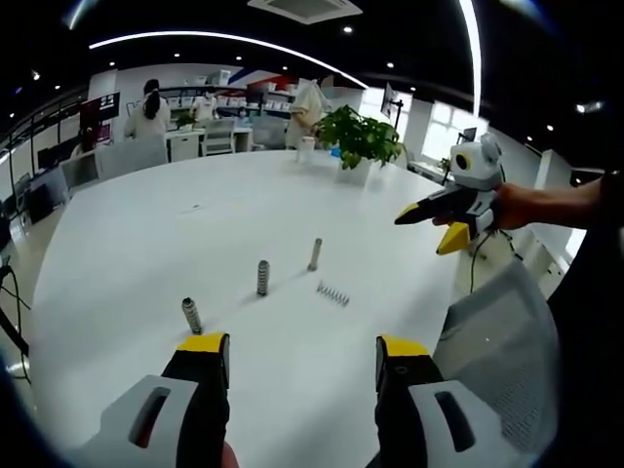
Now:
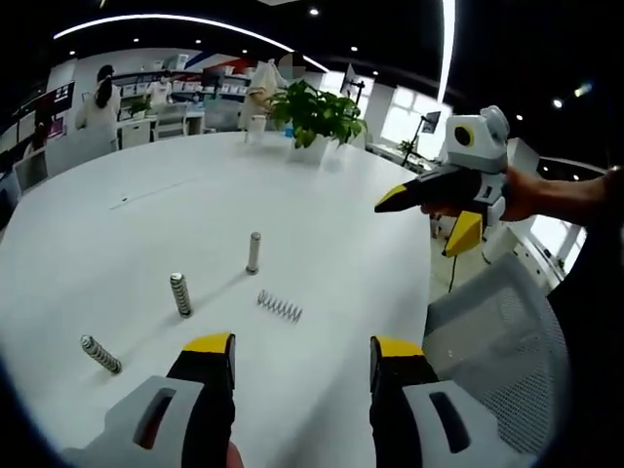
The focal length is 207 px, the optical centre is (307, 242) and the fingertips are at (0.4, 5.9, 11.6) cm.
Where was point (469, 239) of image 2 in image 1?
[456, 243]
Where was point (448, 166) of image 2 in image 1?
[454, 186]
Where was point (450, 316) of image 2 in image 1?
[466, 315]
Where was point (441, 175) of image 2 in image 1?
[447, 193]
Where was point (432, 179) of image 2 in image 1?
[440, 198]
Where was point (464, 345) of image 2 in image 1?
[479, 341]
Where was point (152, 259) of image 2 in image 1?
[220, 257]
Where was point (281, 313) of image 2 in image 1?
[334, 299]
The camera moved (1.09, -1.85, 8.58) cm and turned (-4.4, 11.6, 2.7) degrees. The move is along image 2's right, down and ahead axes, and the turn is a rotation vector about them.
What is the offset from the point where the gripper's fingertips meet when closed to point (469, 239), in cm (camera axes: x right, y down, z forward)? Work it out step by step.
Match in image 1: (456, 243)
Lens distortion: too large to triangulate
Depth by eye ≈ 12.7 cm
Right of the camera ≈ 12.9 cm
Down from the camera ≈ -0.3 cm
Offset = (right, down, depth) - fingertips = (12.9, -0.3, 12.7) - (0.4, 5.9, 11.6) = (12.5, -6.2, 1.1) cm
Is that point where the fingertips would close? no
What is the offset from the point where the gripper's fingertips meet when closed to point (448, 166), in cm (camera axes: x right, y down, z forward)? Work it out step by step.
Match in image 1: (454, 186)
Lens distortion: too large to triangulate
Depth by eye ≈ 20.8 cm
Right of the camera ≈ 18.1 cm
Down from the camera ≈ -9.9 cm
Offset = (right, down, depth) - fingertips = (18.1, -9.9, 20.8) - (0.4, 5.9, 11.6) = (17.7, -15.8, 9.2) cm
Is that point where the fingertips would close? no
